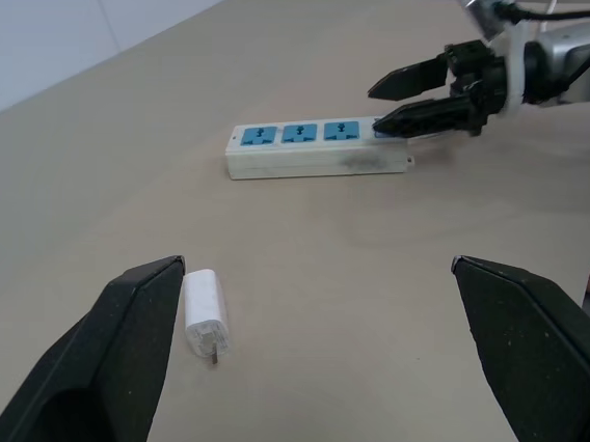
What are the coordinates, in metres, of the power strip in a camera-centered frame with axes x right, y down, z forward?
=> (0.040, -0.087, 0.388)
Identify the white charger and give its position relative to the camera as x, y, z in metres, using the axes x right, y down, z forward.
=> (-0.045, 0.061, 0.263)
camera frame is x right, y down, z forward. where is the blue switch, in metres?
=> (0.016, -0.104, 0.405)
